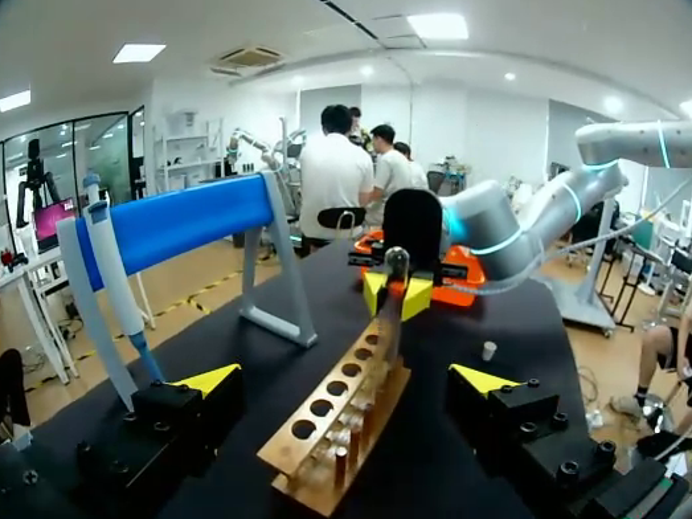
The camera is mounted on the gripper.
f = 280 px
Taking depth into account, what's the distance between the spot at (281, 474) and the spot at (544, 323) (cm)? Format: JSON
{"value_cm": 57.5}
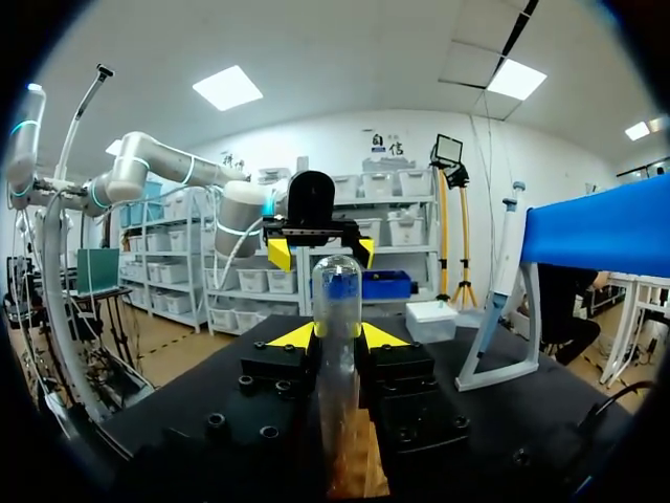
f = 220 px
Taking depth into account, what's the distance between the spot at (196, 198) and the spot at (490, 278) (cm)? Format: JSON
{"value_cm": 358.3}
